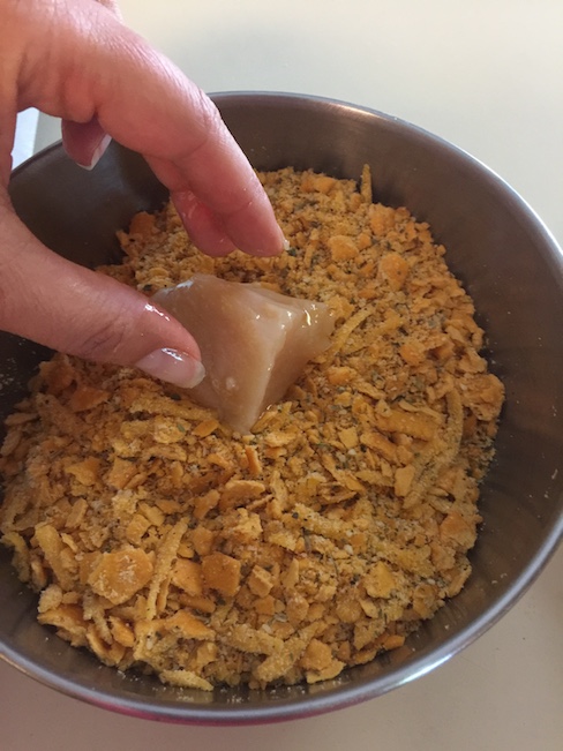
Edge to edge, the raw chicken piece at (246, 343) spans 36 millimeters.
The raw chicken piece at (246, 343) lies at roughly 227 millimeters from the camera.
